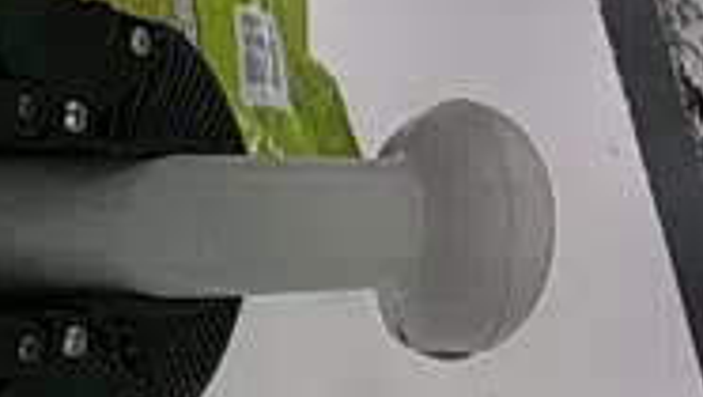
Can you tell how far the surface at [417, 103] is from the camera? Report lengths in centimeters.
Approx. 44.1 centimeters
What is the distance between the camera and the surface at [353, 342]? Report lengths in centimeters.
Approx. 36.3 centimeters
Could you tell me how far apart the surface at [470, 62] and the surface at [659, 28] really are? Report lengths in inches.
Approx. 84.5 inches
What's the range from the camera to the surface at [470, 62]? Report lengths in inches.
Approx. 19.0 inches
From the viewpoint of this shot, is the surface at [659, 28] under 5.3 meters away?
Yes
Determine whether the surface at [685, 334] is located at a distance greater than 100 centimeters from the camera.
No
